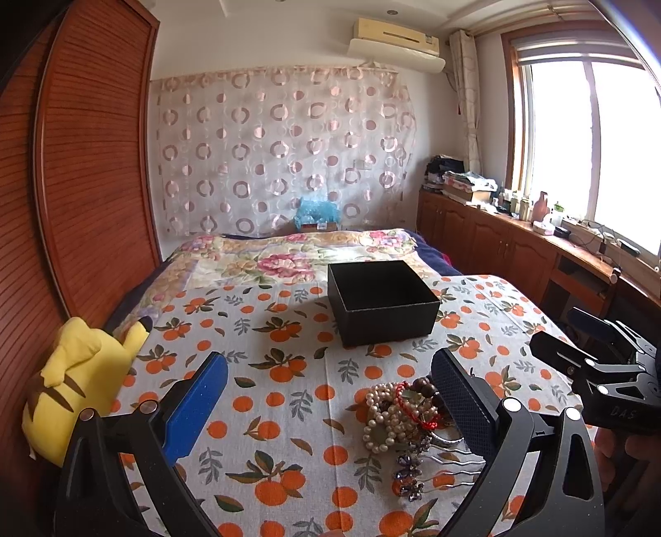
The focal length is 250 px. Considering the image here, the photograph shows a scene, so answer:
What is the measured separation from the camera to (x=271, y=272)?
111.1 centimetres

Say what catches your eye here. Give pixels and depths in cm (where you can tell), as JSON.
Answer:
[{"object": "yellow plush toy", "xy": [79, 380]}, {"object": "wooden wardrobe", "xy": [83, 165]}, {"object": "floral quilt", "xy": [289, 256], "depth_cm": 128.9}, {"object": "pearl bracelet", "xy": [382, 421]}]

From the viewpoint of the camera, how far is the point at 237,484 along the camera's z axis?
5.98 inches

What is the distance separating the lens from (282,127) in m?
1.761

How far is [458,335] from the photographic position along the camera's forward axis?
32.6cm

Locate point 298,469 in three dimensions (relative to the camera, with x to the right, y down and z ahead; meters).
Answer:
(-0.027, 0.160, 0.172)

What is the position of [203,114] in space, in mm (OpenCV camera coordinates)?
(-1028, -1358, 1551)

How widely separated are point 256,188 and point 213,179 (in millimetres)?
379

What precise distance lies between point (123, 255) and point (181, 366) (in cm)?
91.0

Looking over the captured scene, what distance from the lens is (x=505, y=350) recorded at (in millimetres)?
291

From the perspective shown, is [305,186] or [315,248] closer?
[315,248]

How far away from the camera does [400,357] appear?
0.969 feet

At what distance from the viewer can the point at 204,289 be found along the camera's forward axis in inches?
16.58

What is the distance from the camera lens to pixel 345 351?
0.306 m

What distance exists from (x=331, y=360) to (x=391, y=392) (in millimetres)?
87

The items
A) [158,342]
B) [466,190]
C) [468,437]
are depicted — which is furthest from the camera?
[466,190]

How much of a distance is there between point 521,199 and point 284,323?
72.42 inches

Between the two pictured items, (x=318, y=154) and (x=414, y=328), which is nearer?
(x=414, y=328)
